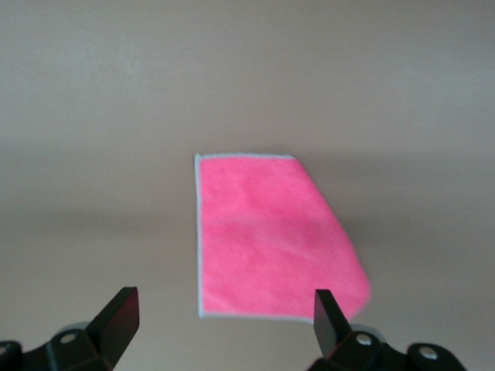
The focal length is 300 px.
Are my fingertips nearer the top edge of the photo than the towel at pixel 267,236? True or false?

False

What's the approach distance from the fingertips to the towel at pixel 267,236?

About 0.226 m

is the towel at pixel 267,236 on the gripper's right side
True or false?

True

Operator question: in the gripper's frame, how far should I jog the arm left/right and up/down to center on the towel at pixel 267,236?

0.036 m to the right and 0.031 m down

